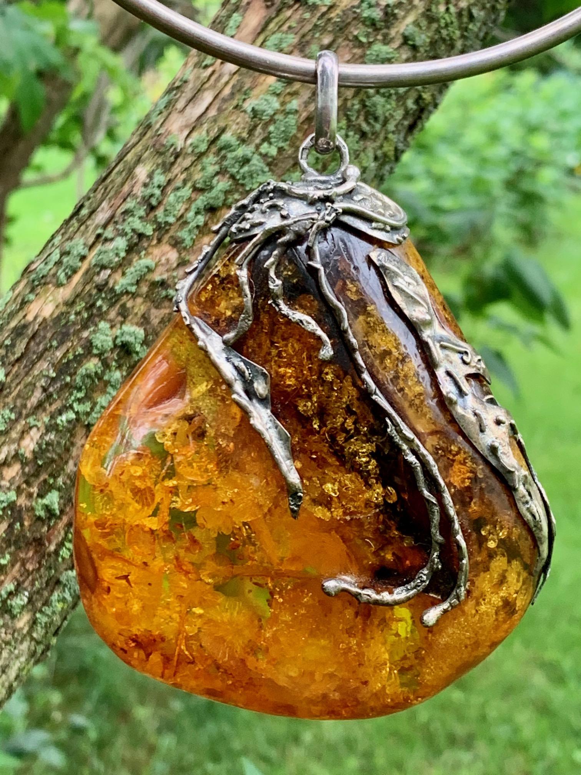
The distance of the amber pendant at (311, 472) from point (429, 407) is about 0.7 in.
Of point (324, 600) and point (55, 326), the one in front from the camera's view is point (324, 600).
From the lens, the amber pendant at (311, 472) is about 5.8 in away.
